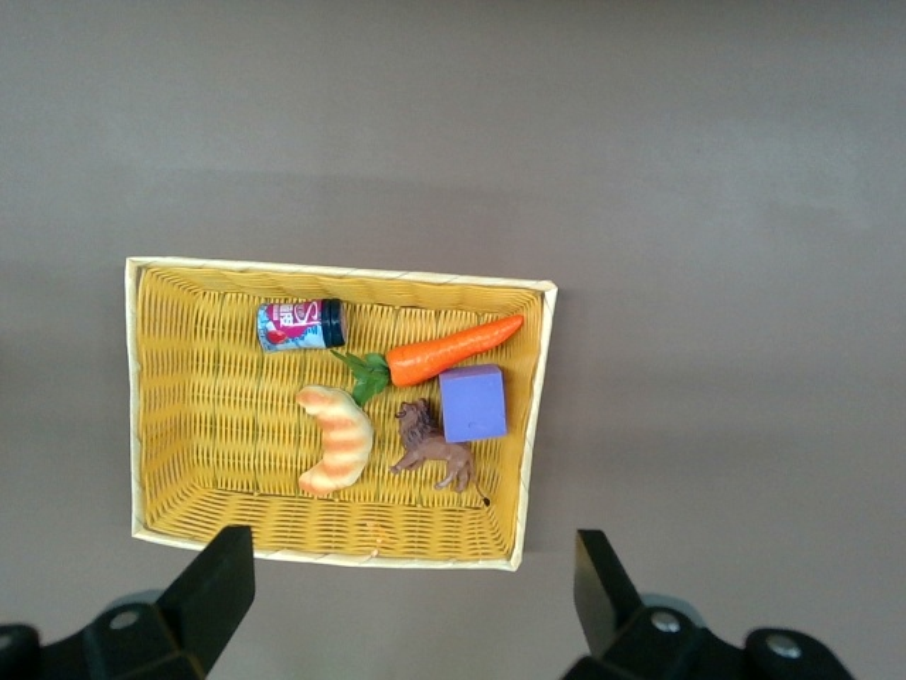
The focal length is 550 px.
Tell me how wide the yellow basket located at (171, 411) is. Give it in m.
Around 0.382 m
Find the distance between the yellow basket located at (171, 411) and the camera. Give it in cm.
Around 55.3 cm
